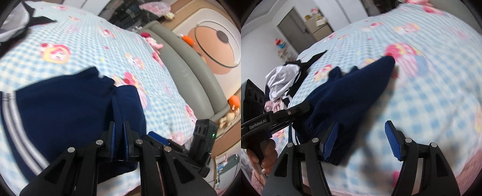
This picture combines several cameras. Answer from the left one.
Q1. i need the depth for the spot at pixel (109, 79)
In centimetres, please. Format: JSON
A1. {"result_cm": 26.8}

Q2. Which is nearer to us in this shot, the spot at pixel (62, 94) or the spot at pixel (177, 101)? Format: JSON
A2. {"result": "spot at pixel (62, 94)"}

Q3. Distance, the spot at pixel (177, 101) to the navy garment at (68, 108) (centimetres)? Format: JSON
A3. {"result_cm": 62.1}

Q4. I want to know how far the navy garment at (68, 108) is from the camera. In centimetres, please. Format: JSON
A4. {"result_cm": 15.4}

Q5. Compute the depth of the spot at pixel (75, 95) in camera coordinates. In centimetres, please. Format: JSON
A5. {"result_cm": 17.5}

Q6. Estimate how far from the lens the spot at pixel (68, 102) is. In centimetres, please. Format: JSON
A6. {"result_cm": 16.0}

Q7. Along the viewing direction, how far away is the spot at pixel (122, 178) (centimetres)? Format: JSON
A7. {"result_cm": 14.7}

Q8. Distance, the spot at pixel (122, 178) to the spot at pixel (68, 102) (centimetres)? Format: JSON
A8. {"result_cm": 19.5}

